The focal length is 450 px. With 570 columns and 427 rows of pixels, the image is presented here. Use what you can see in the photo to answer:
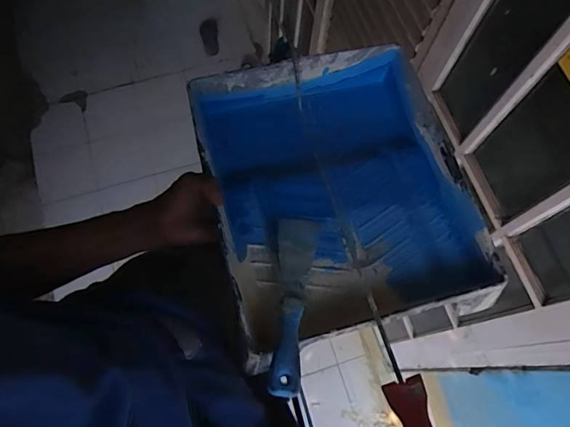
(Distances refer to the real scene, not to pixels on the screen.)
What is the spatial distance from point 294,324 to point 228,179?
0.699 ft

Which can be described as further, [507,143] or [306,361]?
[306,361]

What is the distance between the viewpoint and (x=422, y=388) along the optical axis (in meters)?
0.42

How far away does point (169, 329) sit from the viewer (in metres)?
0.47

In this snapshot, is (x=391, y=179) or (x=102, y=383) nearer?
(x=102, y=383)

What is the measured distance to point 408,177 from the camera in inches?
22.39

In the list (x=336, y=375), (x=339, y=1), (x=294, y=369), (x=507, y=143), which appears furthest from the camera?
(x=336, y=375)

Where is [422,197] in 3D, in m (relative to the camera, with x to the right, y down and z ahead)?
(0.172, -0.020, 0.557)

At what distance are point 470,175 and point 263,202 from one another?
58.9cm

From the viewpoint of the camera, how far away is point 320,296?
50.2 cm

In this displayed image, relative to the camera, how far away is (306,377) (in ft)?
7.47

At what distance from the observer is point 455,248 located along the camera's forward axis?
525 mm

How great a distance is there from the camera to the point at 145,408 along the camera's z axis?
35.1 cm

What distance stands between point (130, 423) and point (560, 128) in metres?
1.11

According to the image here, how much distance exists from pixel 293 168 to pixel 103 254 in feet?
0.79

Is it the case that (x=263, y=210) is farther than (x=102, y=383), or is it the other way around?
(x=263, y=210)

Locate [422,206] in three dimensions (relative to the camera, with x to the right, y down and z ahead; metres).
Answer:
(0.169, -0.009, 0.551)

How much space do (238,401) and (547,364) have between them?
686 millimetres

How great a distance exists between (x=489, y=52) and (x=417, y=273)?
1.695ft

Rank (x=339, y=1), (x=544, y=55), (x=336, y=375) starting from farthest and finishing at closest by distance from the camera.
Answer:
(x=336, y=375)
(x=339, y=1)
(x=544, y=55)

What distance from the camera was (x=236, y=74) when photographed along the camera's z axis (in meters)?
0.57

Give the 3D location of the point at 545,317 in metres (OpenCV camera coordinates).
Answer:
(0.484, 0.194, 0.828)

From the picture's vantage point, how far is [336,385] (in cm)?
227.2
